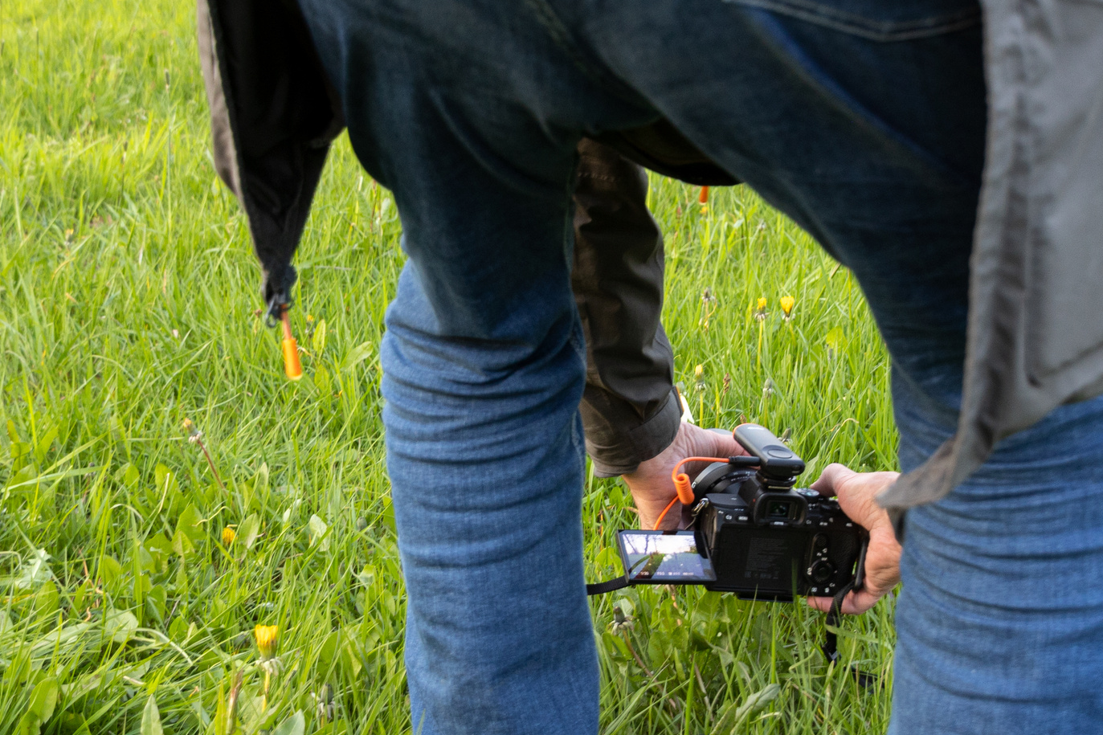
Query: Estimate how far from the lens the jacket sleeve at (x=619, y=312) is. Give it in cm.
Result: 142.8cm.
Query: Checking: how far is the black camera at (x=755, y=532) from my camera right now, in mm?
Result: 1319mm.
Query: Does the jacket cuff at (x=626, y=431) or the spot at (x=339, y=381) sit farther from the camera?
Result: The spot at (x=339, y=381).
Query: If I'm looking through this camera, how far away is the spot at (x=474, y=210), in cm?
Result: 92.7cm.
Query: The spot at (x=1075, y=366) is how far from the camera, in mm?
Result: 798mm.
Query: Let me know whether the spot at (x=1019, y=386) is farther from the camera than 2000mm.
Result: No.
